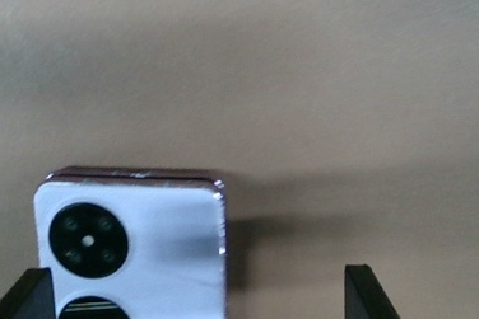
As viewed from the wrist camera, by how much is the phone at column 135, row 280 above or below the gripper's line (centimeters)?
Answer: down by 1.5 centimeters
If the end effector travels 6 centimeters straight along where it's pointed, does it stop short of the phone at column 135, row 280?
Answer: no
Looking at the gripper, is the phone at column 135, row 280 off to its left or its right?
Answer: left
